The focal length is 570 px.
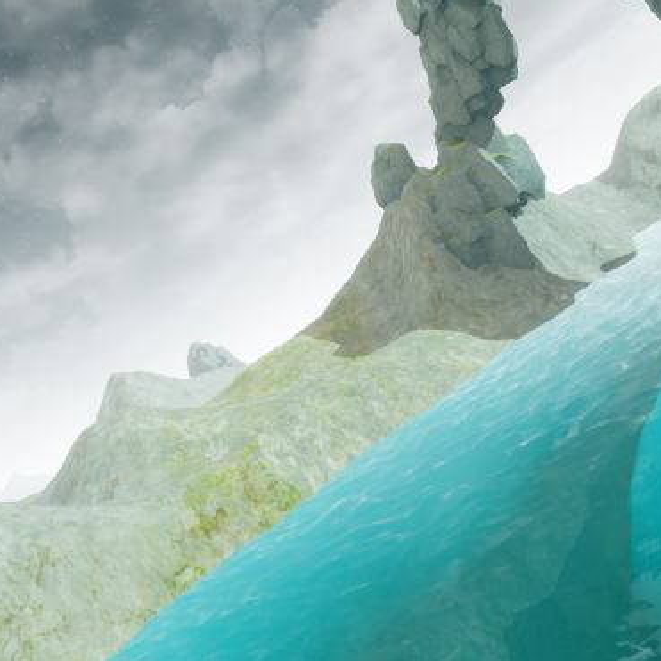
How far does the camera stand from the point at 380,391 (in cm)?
3364

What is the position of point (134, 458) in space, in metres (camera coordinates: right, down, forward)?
(-10.96, 7.04, 31.57)

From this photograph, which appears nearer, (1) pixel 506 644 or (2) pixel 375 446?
(1) pixel 506 644

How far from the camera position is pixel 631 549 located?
732 inches

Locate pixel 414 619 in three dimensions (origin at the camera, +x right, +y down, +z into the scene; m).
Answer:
(3.05, 10.76, 22.33)

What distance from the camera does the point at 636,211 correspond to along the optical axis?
62.6m

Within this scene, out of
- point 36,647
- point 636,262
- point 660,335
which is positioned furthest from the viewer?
point 636,262

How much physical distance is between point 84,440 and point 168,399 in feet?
147

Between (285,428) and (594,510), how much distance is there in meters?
15.1

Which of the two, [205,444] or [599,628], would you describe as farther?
[205,444]

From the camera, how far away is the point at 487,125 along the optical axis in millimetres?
47969

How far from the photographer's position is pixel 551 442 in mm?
29951

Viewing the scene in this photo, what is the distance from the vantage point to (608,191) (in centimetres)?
6739

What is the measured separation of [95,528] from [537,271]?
35.1 meters

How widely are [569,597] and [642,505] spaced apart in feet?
22.2

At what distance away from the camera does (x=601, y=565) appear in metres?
22.5

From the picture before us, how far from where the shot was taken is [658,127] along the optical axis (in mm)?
66476

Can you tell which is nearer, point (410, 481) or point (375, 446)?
point (410, 481)

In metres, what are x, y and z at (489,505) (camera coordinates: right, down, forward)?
(6.71, 7.41, 25.39)

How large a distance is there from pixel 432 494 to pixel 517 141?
35.6 metres

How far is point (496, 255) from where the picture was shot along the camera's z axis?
43.9m

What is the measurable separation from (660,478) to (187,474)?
21.0 meters

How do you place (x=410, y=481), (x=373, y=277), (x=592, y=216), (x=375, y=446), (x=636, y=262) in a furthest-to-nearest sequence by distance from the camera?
1. (x=592, y=216)
2. (x=373, y=277)
3. (x=636, y=262)
4. (x=375, y=446)
5. (x=410, y=481)
